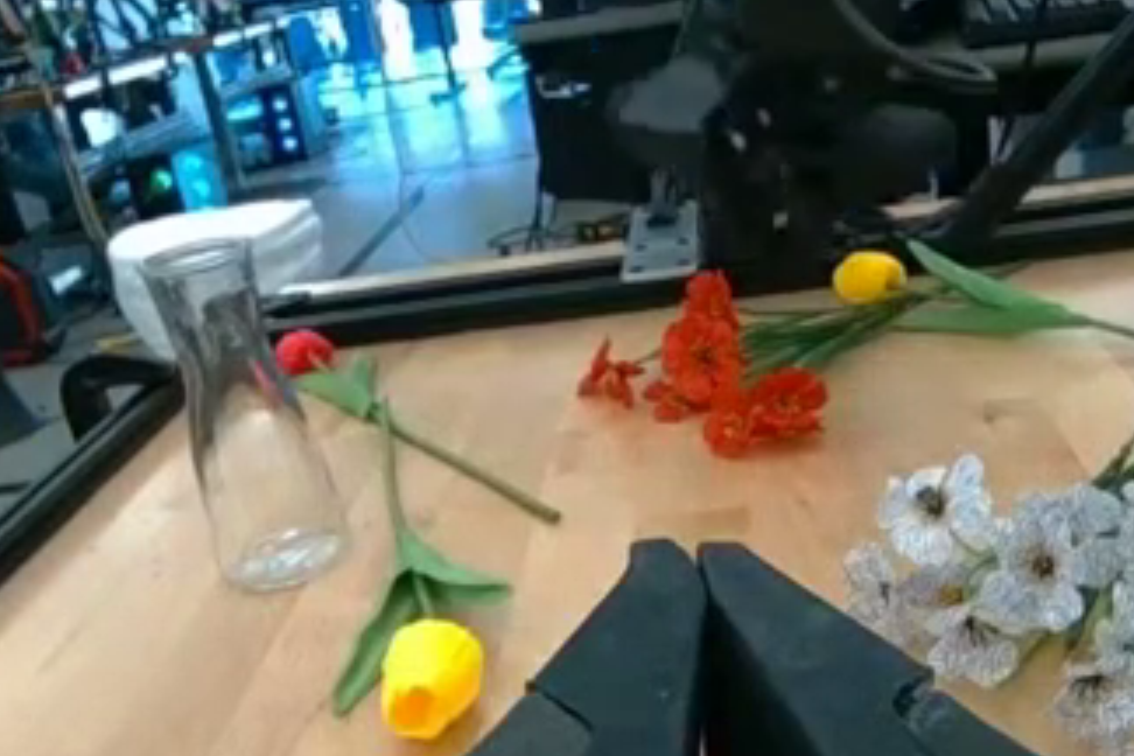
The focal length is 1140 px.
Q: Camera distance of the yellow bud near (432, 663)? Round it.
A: approx. 36 cm
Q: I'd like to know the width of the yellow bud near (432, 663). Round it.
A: approx. 3 cm
